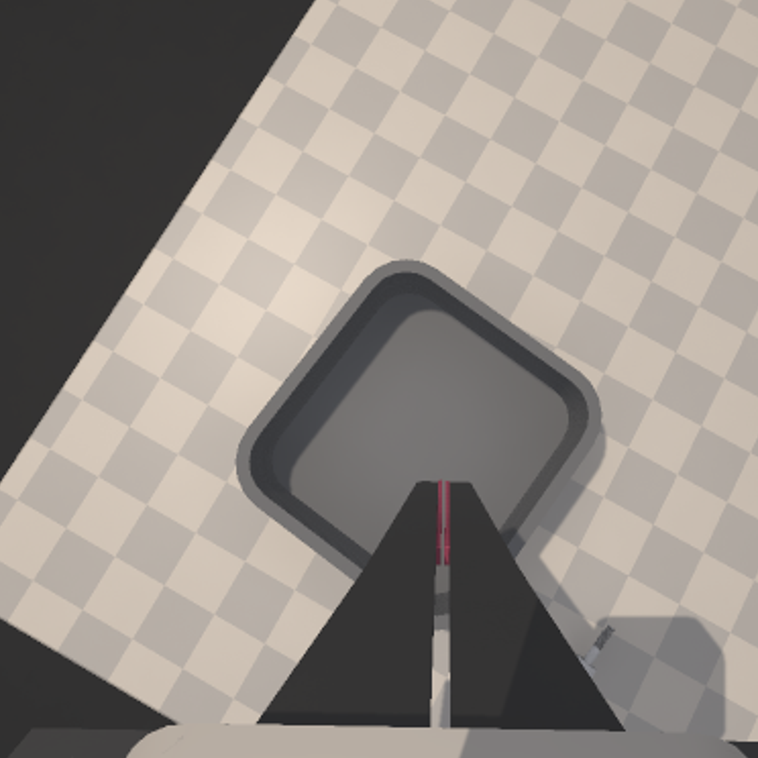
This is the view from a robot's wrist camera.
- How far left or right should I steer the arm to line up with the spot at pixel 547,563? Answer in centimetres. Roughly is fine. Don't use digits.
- Five centimetres right.
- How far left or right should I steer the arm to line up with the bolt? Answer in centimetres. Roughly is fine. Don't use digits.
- Six centimetres right.
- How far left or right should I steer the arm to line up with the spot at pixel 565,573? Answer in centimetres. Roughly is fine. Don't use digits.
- Five centimetres right.
